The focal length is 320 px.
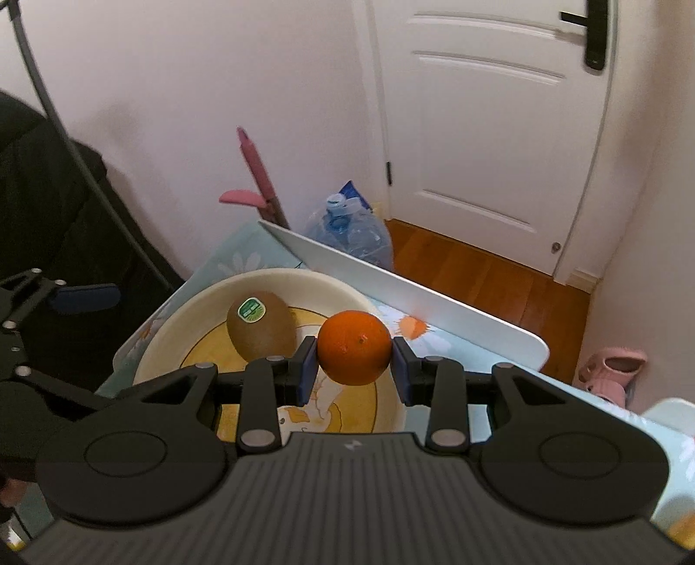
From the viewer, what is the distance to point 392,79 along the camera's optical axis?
993mm

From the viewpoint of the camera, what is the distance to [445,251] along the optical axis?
1.338 m

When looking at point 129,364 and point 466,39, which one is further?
point 466,39

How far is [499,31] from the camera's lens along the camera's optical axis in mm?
670

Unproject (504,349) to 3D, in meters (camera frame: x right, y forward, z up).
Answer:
(0.107, 0.205, -0.057)

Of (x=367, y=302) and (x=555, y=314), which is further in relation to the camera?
(x=555, y=314)

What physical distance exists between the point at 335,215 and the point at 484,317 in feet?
2.272

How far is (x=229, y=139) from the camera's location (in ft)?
2.392

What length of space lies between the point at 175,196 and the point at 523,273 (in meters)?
1.249

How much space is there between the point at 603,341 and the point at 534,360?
0.844m

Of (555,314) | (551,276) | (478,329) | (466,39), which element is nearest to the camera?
(478,329)

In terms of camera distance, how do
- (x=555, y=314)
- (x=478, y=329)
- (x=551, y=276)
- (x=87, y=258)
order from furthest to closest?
1. (x=551, y=276)
2. (x=555, y=314)
3. (x=87, y=258)
4. (x=478, y=329)

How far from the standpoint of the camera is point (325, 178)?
110.3cm

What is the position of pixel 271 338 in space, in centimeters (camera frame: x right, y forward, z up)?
(-5.4, 21.4, -4.8)

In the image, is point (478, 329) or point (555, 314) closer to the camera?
point (478, 329)

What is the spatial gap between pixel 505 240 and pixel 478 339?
1.116m

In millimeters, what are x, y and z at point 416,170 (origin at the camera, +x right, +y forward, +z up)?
(257, 1227, 384)

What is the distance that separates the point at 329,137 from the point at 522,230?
0.786 m

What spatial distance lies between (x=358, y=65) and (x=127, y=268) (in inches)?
38.62

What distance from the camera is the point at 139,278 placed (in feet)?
1.657

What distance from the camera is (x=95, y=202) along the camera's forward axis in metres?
0.406

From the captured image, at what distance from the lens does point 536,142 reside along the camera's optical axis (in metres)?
0.842

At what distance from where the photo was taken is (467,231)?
1.288 m
